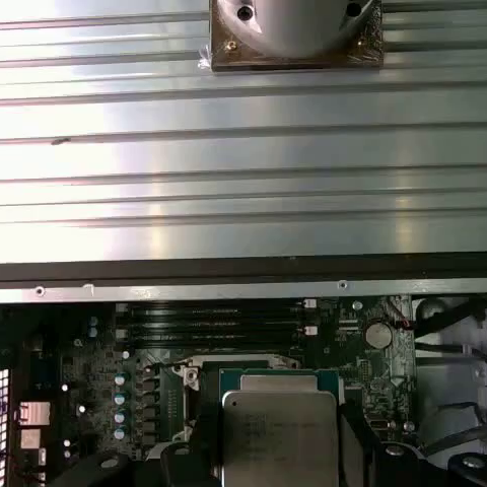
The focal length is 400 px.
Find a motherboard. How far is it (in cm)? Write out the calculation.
Location: (142, 367)
Edges: (59, 383), (414, 372)
Size in pixels = sqrt((414 - 59)^2 + (383 - 372)^2) = 355 px
True size ≈ 28.5 cm
Distance = focal length * true size / size in pixels = 400 * 28.5 / 355 = 32.1 cm
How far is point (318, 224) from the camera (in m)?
0.362
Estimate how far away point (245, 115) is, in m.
0.372
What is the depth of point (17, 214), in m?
0.374
